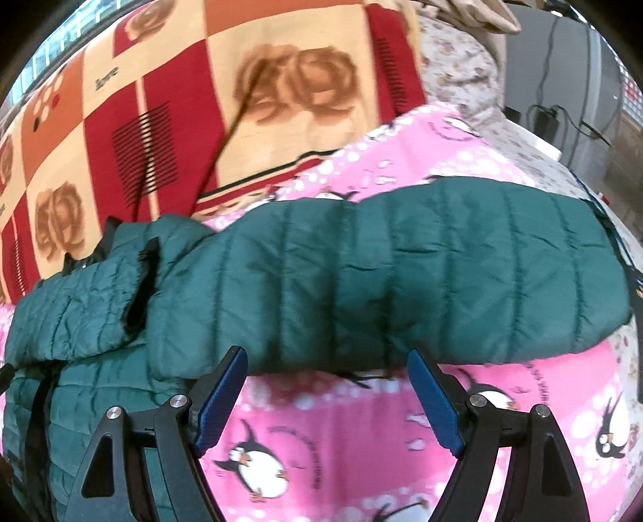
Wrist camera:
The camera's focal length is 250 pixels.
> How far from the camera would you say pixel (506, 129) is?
330 mm
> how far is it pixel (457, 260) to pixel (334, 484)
173 mm
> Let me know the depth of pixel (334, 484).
124 mm
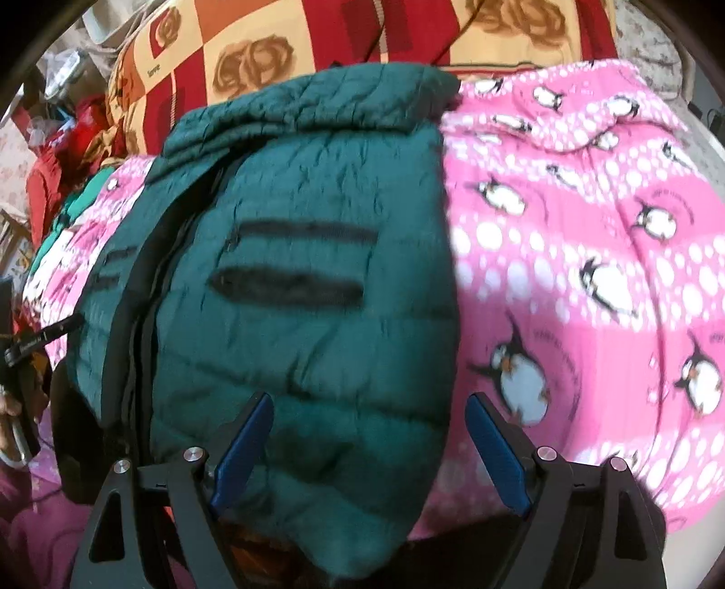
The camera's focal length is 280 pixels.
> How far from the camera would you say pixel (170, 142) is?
277 mm
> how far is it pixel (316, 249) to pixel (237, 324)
64 mm
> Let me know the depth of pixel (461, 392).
140 mm
